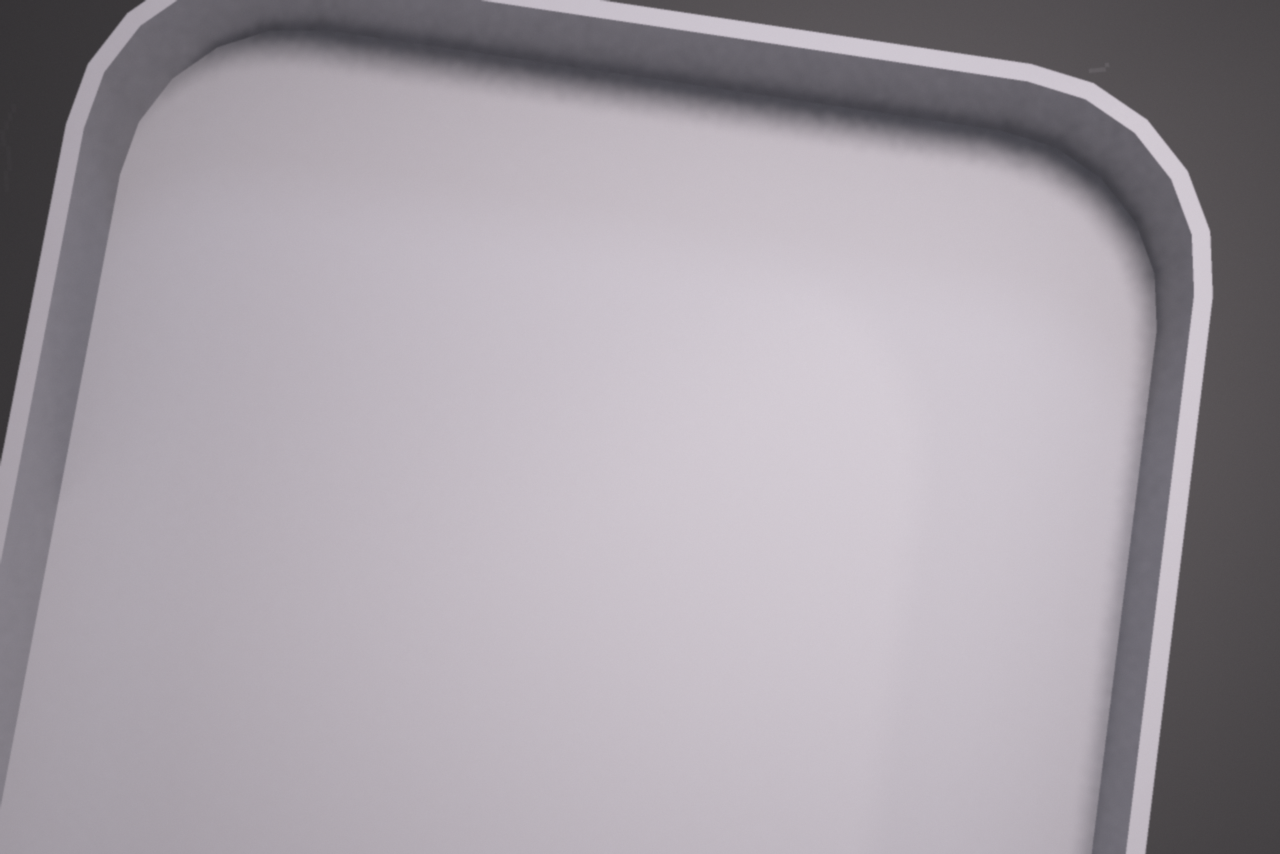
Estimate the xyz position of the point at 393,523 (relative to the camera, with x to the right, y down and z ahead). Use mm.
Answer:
(-44, 17, 456)

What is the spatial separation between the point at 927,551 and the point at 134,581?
140mm

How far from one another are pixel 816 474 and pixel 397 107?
0.331 feet

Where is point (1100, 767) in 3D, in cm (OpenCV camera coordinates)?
(8.0, 5.9, 45.0)

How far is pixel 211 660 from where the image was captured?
45.3cm

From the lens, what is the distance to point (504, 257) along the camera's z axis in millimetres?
464

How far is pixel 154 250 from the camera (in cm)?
46.4

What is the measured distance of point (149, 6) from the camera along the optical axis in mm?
438

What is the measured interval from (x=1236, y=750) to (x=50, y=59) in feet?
0.81

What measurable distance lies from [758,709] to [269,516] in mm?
93

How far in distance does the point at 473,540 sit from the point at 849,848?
0.278 feet

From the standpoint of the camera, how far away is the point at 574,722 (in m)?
0.45

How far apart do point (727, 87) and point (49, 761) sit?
16.9 centimetres

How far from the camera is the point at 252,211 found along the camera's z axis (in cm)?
46.5

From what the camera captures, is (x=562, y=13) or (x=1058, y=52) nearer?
(x=562, y=13)

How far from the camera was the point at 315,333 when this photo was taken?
0.46 meters

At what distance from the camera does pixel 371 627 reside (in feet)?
1.49

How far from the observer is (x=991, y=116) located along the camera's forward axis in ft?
1.51

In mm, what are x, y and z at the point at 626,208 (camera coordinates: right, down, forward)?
(-2, -39, 465)
